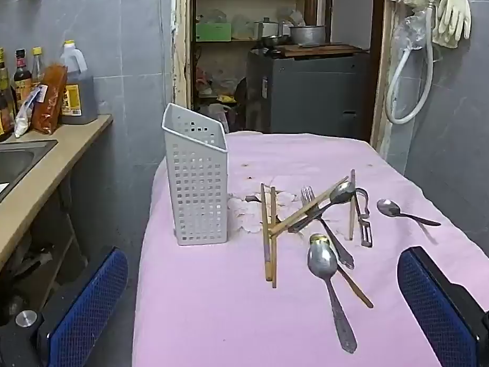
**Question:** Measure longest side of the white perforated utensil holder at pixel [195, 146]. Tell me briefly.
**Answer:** Roughly 192 millimetres.

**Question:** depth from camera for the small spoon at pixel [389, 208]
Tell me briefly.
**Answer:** Depth: 509 millimetres.

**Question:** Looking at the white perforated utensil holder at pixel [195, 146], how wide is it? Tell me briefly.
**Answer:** 73 millimetres wide.

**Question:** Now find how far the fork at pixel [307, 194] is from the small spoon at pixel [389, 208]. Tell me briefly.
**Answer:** Straight line: 144 millimetres.

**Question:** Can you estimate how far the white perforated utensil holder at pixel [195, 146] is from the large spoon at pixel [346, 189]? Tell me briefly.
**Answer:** Somewhere around 293 millimetres.

